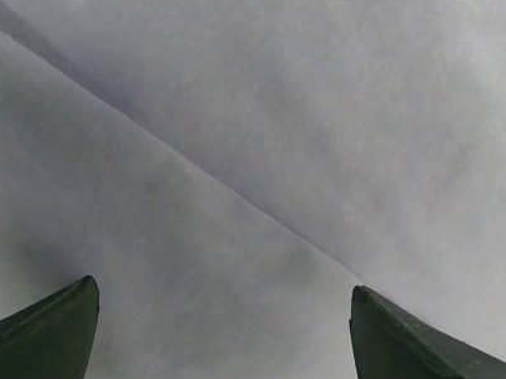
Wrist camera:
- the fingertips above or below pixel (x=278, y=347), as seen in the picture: Above.
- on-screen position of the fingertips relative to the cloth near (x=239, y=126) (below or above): Below.
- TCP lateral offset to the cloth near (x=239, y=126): Right by 4 millimetres.
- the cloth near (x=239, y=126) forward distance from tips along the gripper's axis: 46 millimetres.
